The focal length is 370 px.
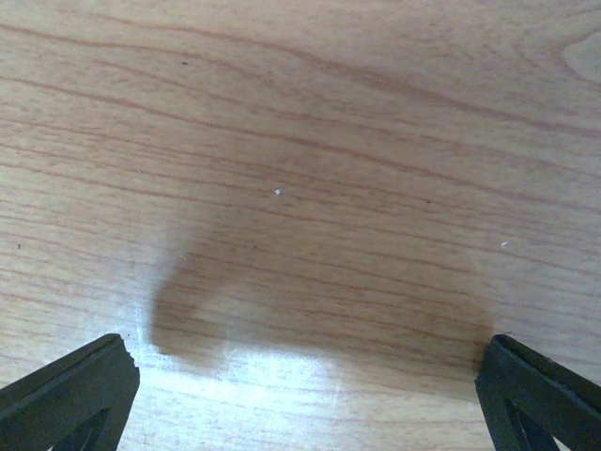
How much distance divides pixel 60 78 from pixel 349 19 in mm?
76

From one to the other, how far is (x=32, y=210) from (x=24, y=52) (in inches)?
1.65

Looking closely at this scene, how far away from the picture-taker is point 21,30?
0.09 meters

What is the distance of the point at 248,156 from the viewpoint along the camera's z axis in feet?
0.31

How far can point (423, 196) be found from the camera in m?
0.09

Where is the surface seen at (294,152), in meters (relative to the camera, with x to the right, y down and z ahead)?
(-0.002, -0.018, 0.093)

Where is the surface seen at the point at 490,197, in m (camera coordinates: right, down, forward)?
(0.047, -0.007, 0.091)

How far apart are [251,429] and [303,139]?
3.33 inches

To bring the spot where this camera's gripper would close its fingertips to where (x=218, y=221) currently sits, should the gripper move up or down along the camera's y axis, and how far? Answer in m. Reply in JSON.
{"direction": "up", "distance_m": 0.035}

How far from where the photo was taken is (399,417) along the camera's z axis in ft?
0.34

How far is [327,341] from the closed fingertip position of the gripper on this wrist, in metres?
0.009

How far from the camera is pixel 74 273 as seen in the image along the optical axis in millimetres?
104

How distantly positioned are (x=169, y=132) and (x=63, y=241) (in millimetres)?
45

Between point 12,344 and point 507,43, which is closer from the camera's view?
point 507,43

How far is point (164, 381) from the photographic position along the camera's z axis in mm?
107

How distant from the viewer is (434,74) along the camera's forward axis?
8.7cm

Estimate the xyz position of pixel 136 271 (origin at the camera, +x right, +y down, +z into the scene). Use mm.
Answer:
(-46, 13, 103)

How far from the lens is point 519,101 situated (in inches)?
3.41

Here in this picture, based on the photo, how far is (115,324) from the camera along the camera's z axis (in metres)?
0.11

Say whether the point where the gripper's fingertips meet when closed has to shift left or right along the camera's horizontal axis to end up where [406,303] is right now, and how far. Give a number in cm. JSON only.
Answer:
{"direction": "right", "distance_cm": 2.7}

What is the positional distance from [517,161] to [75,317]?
127 millimetres

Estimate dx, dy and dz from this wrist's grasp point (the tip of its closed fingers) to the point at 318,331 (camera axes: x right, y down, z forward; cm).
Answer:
(0.4, -0.5, 0.5)

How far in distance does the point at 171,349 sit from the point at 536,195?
0.348 ft
